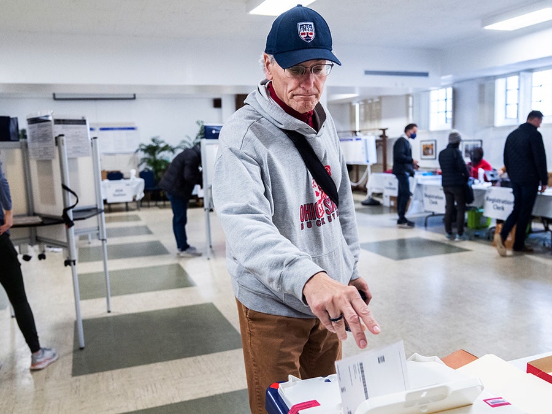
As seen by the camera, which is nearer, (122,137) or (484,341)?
(484,341)

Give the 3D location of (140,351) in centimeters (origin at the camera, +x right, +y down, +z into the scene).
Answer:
(-98, 104, 359)

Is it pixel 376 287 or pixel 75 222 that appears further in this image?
pixel 376 287

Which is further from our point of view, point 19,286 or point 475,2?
point 475,2

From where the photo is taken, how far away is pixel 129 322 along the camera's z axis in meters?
4.22

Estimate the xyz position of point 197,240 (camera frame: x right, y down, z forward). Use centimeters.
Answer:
(-121, 52, 770)

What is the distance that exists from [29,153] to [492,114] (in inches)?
325

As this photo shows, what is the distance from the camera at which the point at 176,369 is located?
3275 mm

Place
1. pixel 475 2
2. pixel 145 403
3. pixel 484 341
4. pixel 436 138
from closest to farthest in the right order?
1. pixel 145 403
2. pixel 484 341
3. pixel 475 2
4. pixel 436 138

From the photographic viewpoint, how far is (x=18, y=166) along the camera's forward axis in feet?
12.7

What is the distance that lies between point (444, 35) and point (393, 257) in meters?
3.95

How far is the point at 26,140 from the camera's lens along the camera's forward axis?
3.84m

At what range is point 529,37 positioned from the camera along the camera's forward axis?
7387 mm

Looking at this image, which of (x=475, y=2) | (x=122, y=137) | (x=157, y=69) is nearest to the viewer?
(x=475, y=2)

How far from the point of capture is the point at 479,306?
425 centimetres

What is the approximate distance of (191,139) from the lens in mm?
13968

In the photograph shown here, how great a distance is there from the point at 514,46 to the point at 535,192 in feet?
9.58

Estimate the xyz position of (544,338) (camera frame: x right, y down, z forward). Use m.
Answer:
(1.93, 0.95, 3.49)

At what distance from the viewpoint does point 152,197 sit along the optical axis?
43.5 ft

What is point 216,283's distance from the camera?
5275mm

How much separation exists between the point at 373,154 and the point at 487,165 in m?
3.36

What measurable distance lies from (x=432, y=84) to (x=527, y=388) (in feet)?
29.2

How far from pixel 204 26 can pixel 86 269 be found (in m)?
3.64
